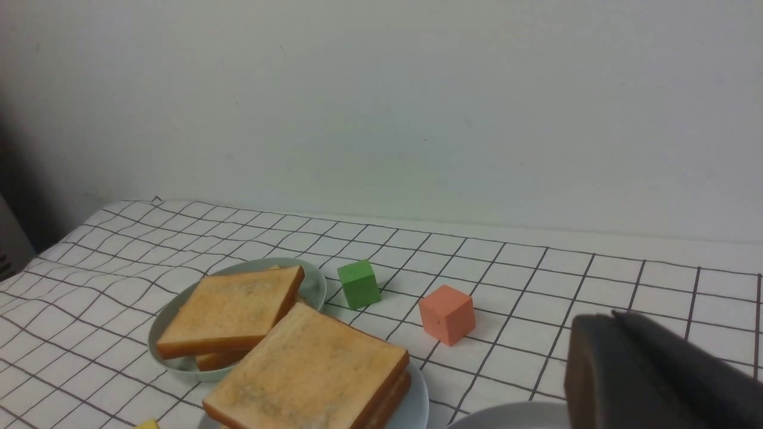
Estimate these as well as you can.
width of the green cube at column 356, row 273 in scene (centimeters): 3
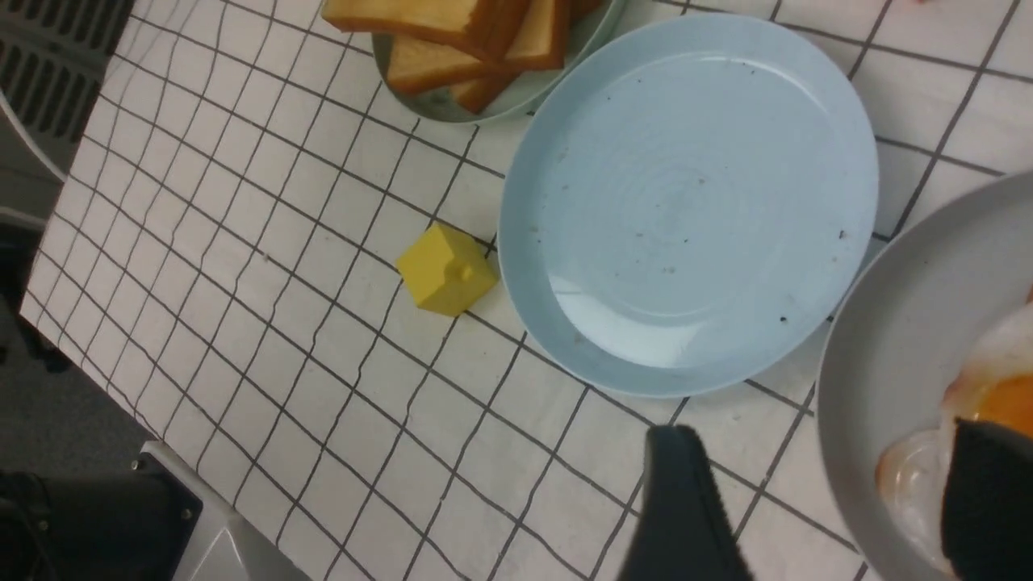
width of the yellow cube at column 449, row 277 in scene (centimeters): 5
